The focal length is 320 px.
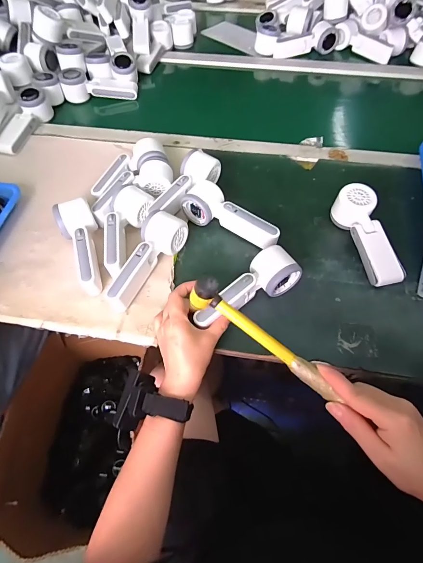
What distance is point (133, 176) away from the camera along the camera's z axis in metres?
0.55

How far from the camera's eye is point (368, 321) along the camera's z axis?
445 millimetres

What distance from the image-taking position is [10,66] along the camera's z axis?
69.3 centimetres

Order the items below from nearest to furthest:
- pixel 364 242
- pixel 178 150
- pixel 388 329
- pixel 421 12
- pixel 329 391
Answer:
pixel 329 391, pixel 388 329, pixel 364 242, pixel 178 150, pixel 421 12

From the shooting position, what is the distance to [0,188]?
56.5cm

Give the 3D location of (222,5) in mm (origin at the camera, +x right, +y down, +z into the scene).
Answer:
(37, -916, 1052)

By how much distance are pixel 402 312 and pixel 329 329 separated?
0.11 meters

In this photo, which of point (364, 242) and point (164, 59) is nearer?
point (364, 242)

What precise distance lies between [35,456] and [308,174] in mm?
889

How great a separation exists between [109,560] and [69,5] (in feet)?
3.62

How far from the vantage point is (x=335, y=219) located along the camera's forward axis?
52.9cm

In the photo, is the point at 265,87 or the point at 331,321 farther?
the point at 265,87

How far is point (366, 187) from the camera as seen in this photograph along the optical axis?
506 millimetres

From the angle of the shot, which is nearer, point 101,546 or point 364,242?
point 101,546

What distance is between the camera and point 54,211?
19.37 inches

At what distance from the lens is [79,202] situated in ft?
1.65

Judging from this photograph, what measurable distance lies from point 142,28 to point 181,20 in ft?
0.41

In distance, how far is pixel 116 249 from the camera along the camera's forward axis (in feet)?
1.54

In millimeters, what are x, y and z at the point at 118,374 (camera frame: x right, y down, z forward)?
(-287, 287, 984)

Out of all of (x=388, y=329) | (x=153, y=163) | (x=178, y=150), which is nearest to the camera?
(x=388, y=329)

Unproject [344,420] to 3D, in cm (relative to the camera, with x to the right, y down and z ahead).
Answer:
(12.9, 13.6, 30.9)

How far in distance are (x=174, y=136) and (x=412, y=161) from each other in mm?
464

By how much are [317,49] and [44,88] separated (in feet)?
2.28
